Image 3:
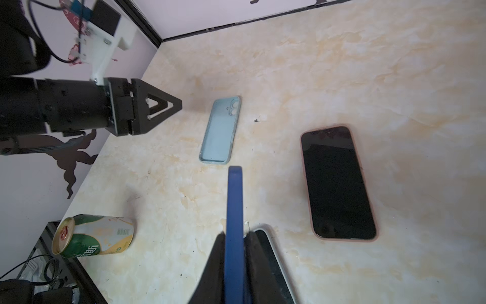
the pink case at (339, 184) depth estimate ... 234 millimetres
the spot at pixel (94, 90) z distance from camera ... 203 millimetres
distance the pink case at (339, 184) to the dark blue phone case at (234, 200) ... 213 millimetres
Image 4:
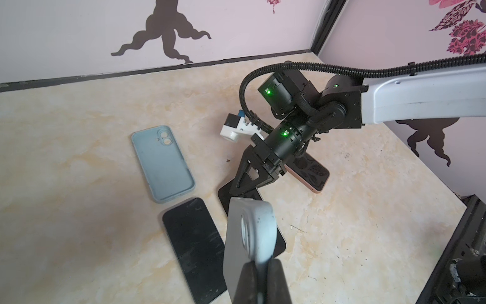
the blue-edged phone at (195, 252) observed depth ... 333 millimetres
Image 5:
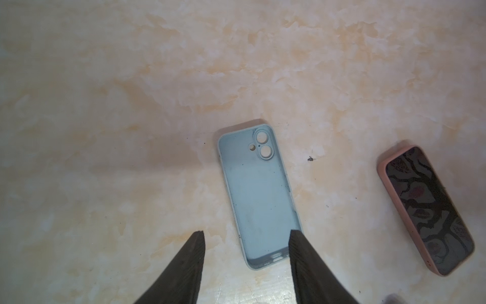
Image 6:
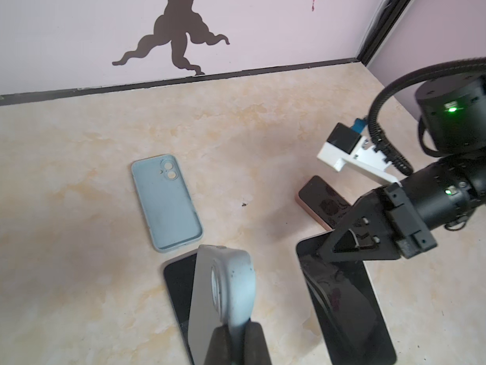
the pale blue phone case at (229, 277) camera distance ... 91 millimetres
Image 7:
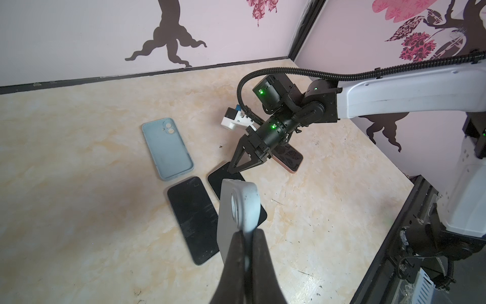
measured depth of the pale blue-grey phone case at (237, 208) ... 93 millimetres
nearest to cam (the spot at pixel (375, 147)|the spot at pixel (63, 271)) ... the spot at pixel (63, 271)
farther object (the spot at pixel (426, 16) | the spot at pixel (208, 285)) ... the spot at pixel (426, 16)
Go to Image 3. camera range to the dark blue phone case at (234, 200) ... 79 millimetres
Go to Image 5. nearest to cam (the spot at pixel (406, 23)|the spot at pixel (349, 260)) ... the spot at pixel (349, 260)
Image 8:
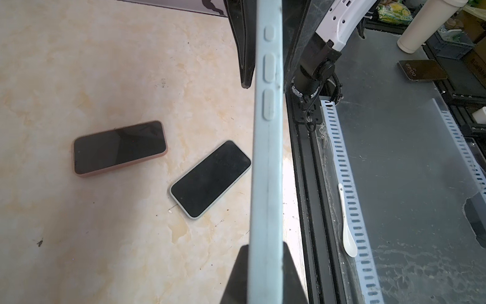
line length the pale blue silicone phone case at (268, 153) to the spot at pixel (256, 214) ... 18 millimetres
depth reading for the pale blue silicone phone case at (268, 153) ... 69 millimetres
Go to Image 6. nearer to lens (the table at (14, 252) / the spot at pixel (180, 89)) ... the table at (14, 252)
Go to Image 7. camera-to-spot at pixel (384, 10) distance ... 588 millimetres
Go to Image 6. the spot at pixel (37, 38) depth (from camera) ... 418 millimetres
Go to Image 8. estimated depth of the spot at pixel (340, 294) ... 351 millimetres
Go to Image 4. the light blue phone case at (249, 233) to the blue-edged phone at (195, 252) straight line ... 277 millimetres
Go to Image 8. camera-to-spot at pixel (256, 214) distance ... 67 millimetres
